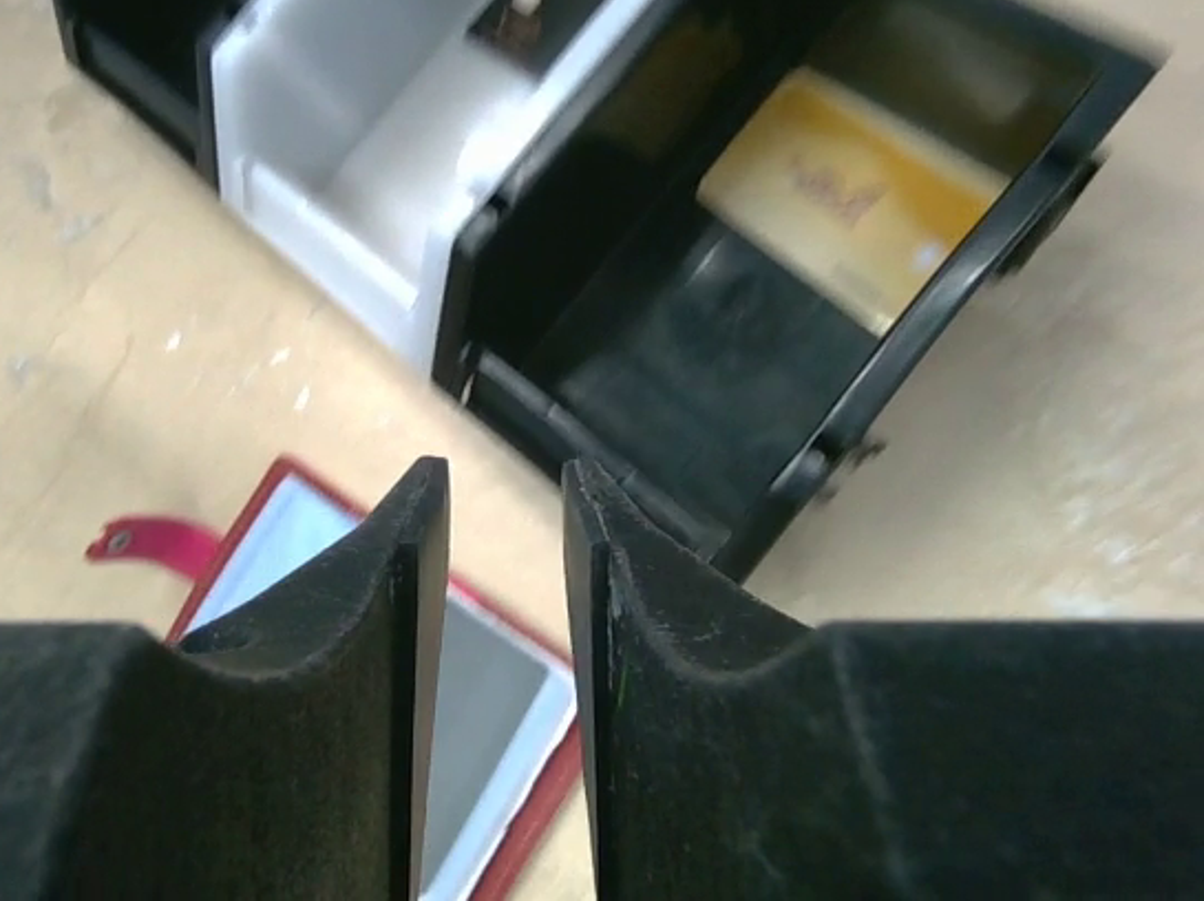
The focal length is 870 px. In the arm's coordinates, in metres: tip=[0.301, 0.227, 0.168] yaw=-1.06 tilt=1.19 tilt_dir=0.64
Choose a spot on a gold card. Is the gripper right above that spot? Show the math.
Gold card: at (853, 195)
Where the gripper would land: (659, 549)
Error right in the image ≈ 0.073 m
Error up in the image ≈ 0.116 m
Image right, in the arm's axes = (cos(yaw), sin(yaw)) = (cos(-1.06), sin(-1.06)) = (0.489, -0.872)
Image up, in the arm's axes = (-sin(yaw), cos(yaw)) = (0.872, 0.489)
Move = error right × image right + error up × image up = 0.073 × (0.489, -0.872) + 0.116 × (0.872, 0.489) = (0.137, -0.007) m
Goal = tip + move = (0.301, 0.227) + (0.137, -0.007) = (0.438, 0.220) m
Distance to move = √(0.137² + (-0.007)²) = 0.137 m
Lined up (within 0.02 m)? 0.137 ≥ 0.02, so no
